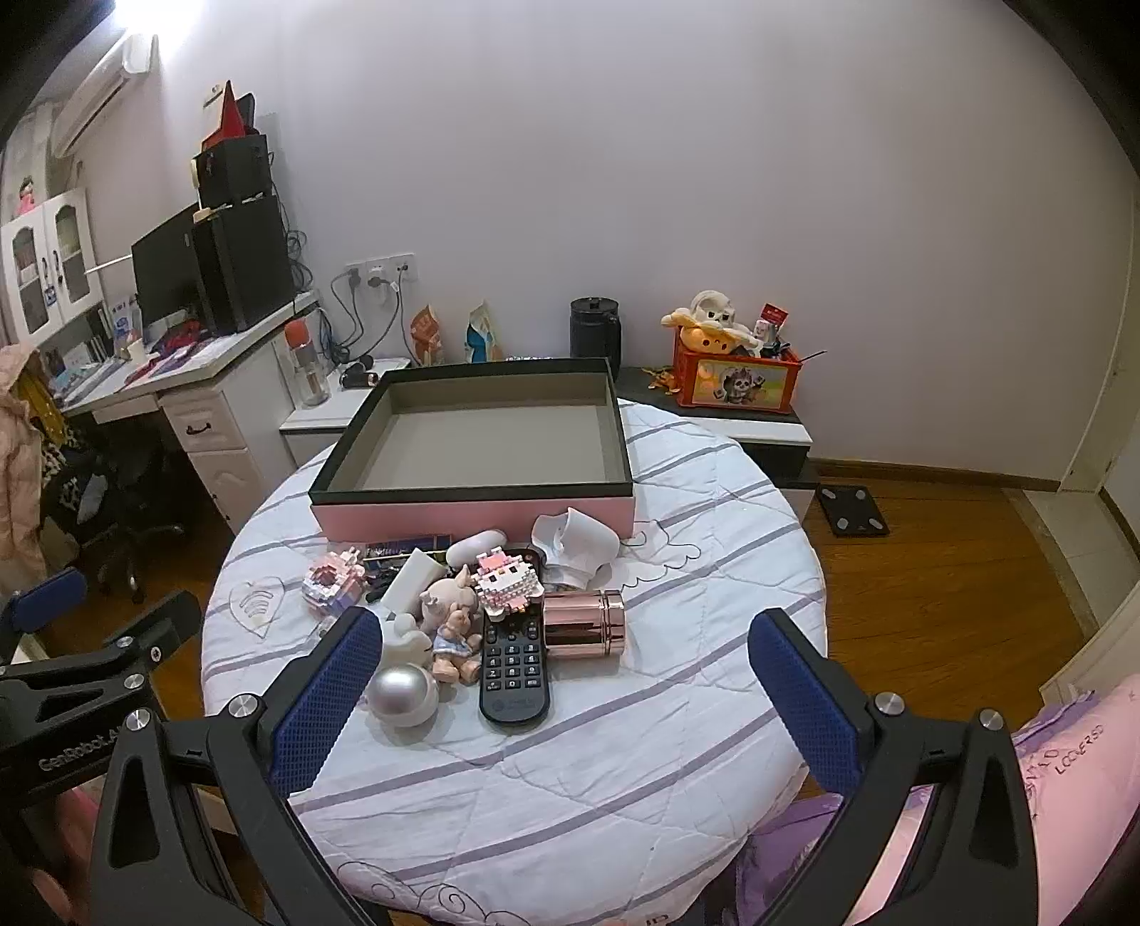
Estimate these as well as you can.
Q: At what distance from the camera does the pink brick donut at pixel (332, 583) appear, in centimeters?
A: 31.4
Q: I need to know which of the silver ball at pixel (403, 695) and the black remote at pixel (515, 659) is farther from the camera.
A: black remote
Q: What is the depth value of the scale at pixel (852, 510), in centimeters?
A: 134.0
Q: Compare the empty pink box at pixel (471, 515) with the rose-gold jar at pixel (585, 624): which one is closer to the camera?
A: rose-gold jar
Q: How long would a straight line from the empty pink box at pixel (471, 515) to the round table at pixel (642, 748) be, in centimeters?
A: 21.9
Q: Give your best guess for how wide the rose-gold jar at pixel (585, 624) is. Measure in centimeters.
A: 5.1
